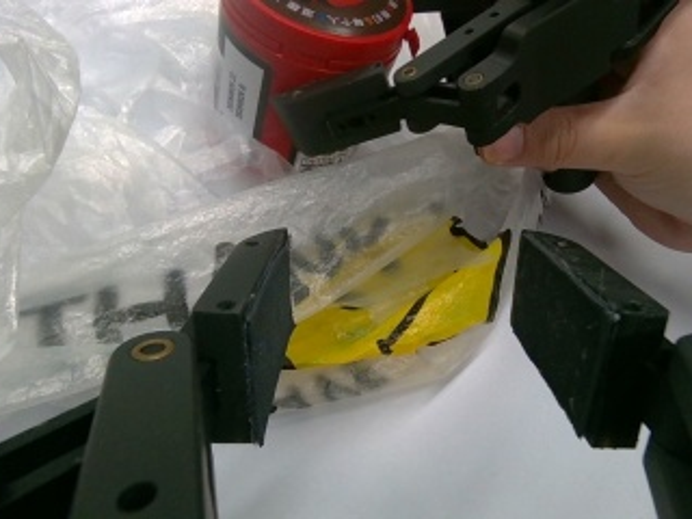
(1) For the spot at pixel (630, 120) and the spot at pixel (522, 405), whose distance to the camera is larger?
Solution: the spot at pixel (522, 405)
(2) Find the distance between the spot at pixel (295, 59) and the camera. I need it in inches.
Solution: 5.8 in
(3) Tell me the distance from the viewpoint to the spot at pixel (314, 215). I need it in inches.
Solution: 6.1 in
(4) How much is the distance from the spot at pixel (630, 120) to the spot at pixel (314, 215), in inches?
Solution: 4.5 in
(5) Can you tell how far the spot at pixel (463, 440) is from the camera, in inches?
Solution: 6.7 in
